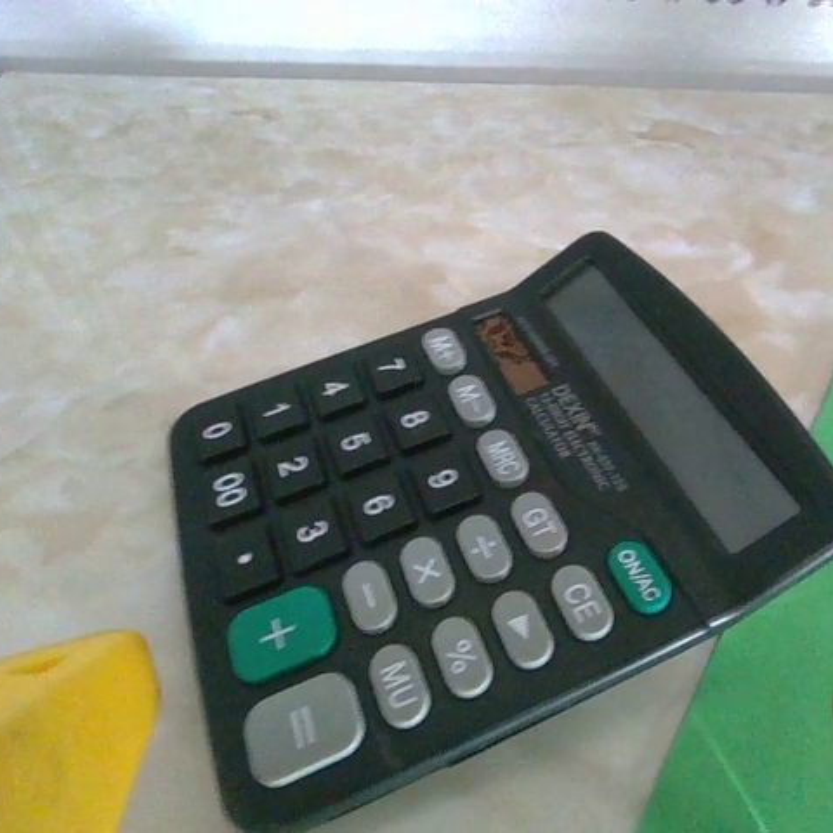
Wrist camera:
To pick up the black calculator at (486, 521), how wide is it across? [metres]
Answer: 0.146 m
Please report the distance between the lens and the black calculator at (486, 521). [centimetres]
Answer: 15.9 cm
